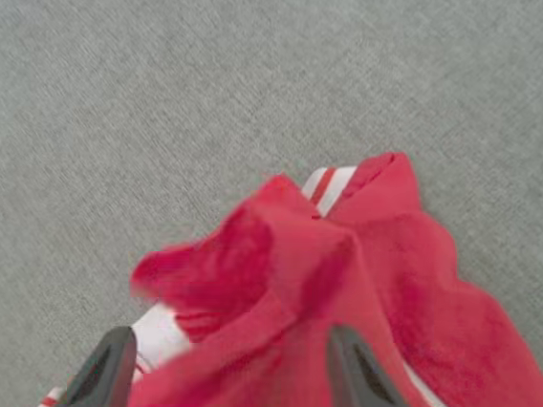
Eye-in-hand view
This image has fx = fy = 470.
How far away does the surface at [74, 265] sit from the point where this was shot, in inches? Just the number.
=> 7.9
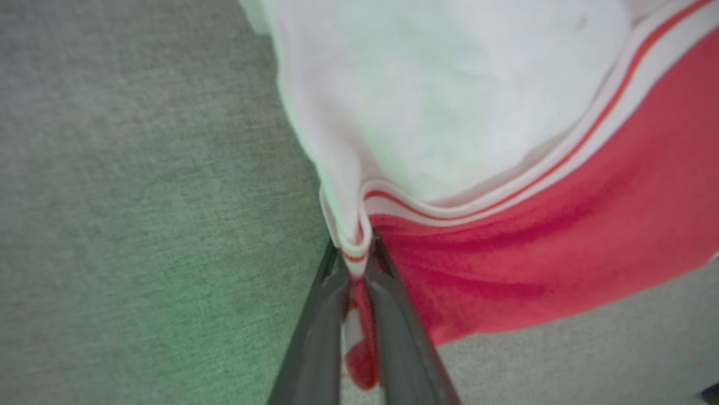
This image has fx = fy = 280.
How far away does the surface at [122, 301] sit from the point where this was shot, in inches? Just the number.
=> 3.5
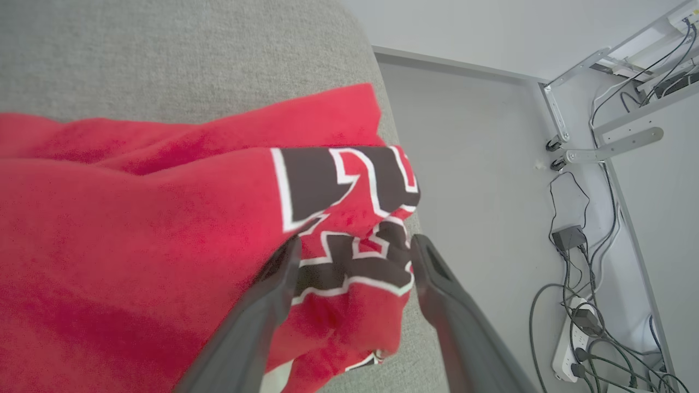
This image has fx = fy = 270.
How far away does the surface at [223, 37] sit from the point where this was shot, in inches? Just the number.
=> 8.3
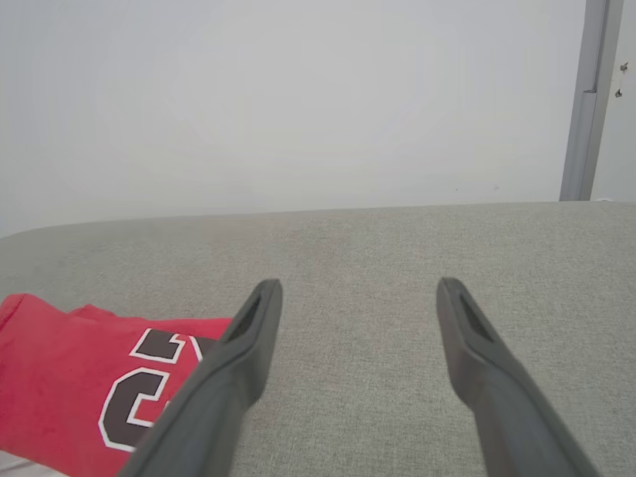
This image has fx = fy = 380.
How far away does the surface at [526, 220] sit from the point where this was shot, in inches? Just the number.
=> 16.0
